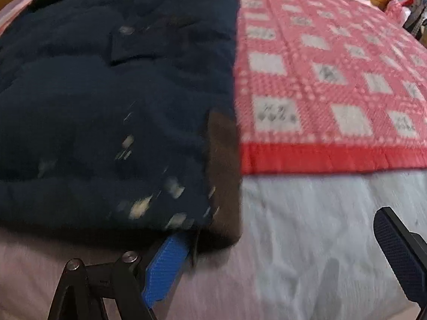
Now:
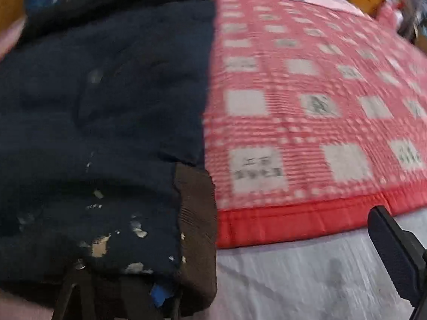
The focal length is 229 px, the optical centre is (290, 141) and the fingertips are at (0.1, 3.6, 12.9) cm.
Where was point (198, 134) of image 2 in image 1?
[229, 86]
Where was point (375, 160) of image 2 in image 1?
[375, 123]
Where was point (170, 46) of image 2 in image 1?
[200, 9]
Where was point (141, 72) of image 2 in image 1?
[172, 31]
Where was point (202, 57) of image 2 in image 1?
[231, 22]
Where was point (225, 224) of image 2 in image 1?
[247, 153]
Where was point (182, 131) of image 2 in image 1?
[215, 82]
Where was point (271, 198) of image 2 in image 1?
[288, 138]
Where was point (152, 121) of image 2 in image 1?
[185, 73]
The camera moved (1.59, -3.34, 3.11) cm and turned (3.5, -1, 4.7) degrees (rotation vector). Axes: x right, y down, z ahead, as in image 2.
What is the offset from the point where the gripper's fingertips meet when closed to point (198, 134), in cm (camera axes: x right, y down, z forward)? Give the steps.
In image 1: (229, 86)
Lens distortion: too large to triangulate
Depth by eye: about 15.6 cm
Right of the camera: about -6.6 cm
Down from the camera: about -0.5 cm
From the fingertips = (right, down, depth) - fingertips = (-6.6, -0.5, 15.6) - (0.1, 3.6, 12.9) = (-6.7, -4.1, 2.7) cm
Between the fingers? no
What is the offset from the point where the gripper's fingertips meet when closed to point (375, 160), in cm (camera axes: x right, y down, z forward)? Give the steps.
In image 1: (375, 123)
Lens distortion: too large to triangulate
Depth by eye: about 21.8 cm
Right of the camera: about 8.5 cm
Down from the camera: about 1.9 cm
From the fingertips = (right, down, depth) - fingertips = (8.5, 1.9, 21.8) - (0.1, 3.6, 12.9) = (8.4, -1.7, 8.9) cm
Between the fingers? no
